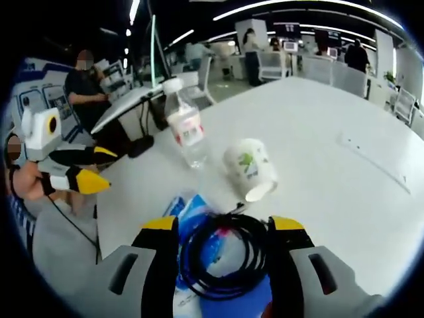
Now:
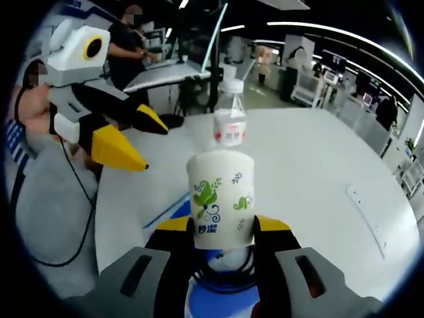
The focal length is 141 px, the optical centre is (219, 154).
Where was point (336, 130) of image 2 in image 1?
[310, 89]
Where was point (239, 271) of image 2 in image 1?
[242, 270]
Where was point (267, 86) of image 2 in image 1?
[233, 78]
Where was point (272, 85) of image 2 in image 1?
[238, 75]
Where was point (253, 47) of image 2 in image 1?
[209, 47]
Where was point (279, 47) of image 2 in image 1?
[233, 37]
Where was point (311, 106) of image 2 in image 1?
[280, 79]
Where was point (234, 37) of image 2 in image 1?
[187, 44]
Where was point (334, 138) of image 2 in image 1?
[310, 97]
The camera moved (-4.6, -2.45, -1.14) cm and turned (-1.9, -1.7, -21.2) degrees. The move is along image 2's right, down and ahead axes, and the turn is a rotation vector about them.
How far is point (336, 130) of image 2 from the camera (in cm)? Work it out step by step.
Same point in image 1: (310, 89)
Lens distortion: too large to triangulate
Depth ≈ 51.6 cm
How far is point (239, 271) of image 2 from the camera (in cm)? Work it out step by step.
Same point in image 1: (242, 270)
Lens distortion: too large to triangulate
Depth ≈ 13.8 cm
